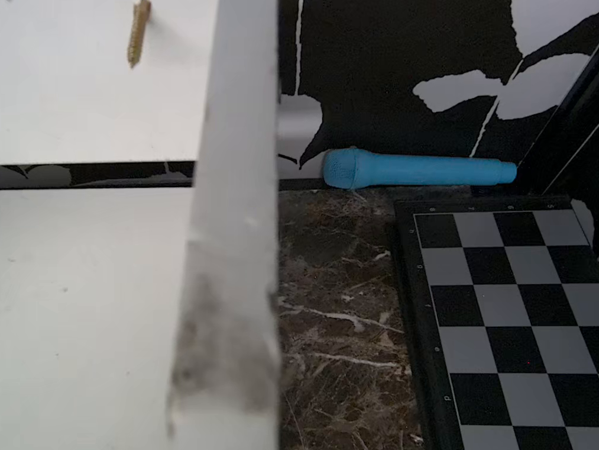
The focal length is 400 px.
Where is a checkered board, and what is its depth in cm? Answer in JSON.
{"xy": [541, 378], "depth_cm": 33.4}
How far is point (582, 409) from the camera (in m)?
0.319
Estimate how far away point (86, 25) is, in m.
0.131
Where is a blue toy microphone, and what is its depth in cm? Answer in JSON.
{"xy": [417, 173], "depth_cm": 47.6}
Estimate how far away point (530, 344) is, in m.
0.347
